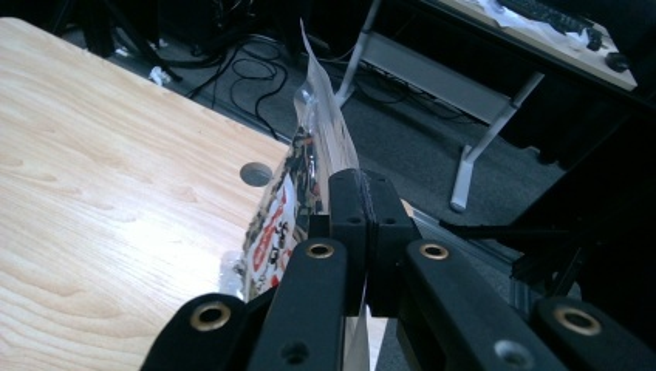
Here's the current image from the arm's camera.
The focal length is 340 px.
Camera-to-spot at pixel column 342, row 64 range?
Answer:
About 1.87 meters.
Tell me the distance between the camera and the spot at pixel column 384, row 39.
Answer:
It's roughly 1.49 meters from the lens.
Could you estimate how much farther the spot at pixel column 389, row 155 is from the camera than the spot at pixel column 218, row 275?
Answer:
1.16 meters.
which is deeper the spot at pixel column 469, row 220 or the spot at pixel column 426, row 248
Answer:
The spot at pixel column 469, row 220, I'd say.
Range to the spot at pixel column 464, row 187?
Answer:
1.50 meters, roughly.
The spot at pixel column 469, row 220 is how far from the spot at pixel column 426, row 248?
Answer:
1.48 meters
How far is the spot at pixel column 464, row 187 to the spot at pixel column 384, row 39?
Answer:
Roughly 0.75 meters.
